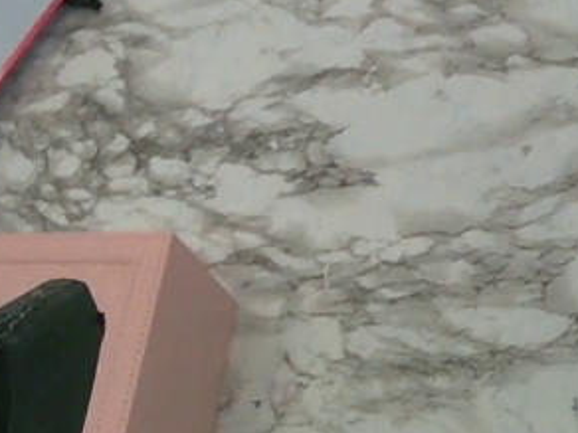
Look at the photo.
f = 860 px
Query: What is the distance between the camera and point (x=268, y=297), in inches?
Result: 22.8
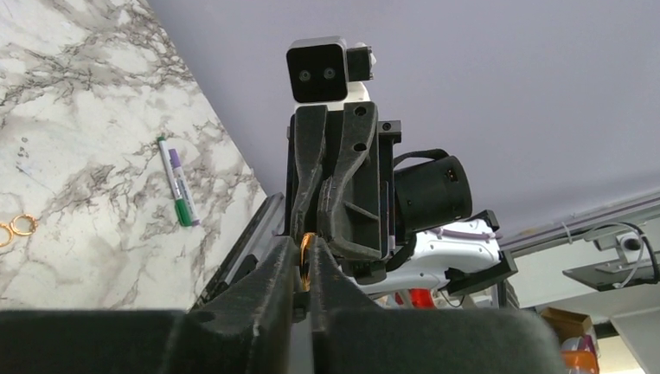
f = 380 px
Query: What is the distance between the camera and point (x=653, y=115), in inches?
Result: 25.6
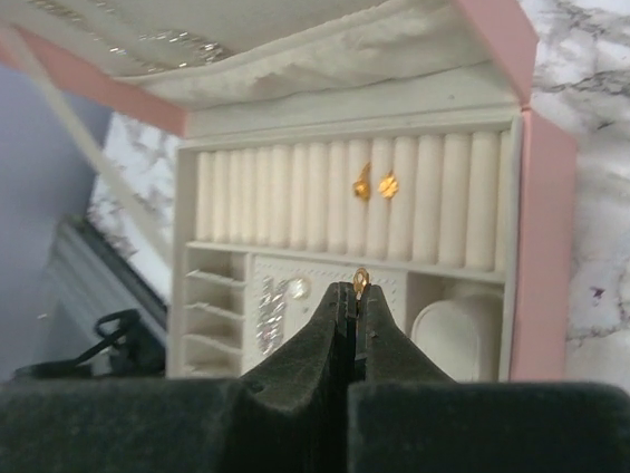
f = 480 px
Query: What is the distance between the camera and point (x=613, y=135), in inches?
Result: 8.7
